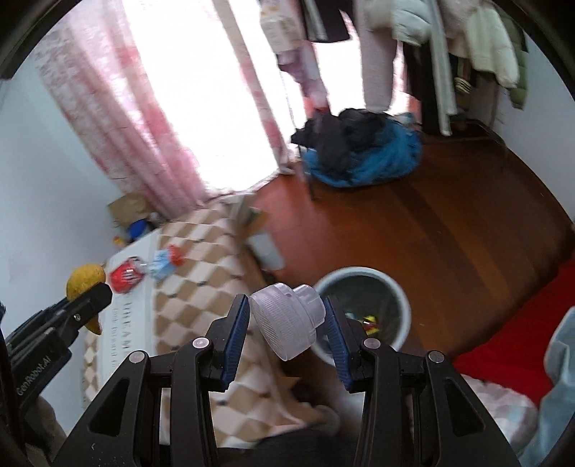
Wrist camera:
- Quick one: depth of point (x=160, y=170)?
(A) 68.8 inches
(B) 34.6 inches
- (B)
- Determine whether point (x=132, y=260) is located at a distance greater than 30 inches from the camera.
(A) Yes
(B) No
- (B)
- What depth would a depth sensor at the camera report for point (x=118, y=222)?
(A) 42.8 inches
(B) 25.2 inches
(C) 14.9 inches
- (A)
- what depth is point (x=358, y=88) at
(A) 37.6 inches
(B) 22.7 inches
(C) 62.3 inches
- (A)
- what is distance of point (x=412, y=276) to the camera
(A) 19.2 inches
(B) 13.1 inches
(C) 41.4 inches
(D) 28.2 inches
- (D)
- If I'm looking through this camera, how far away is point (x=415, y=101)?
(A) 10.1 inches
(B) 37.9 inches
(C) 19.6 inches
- (B)
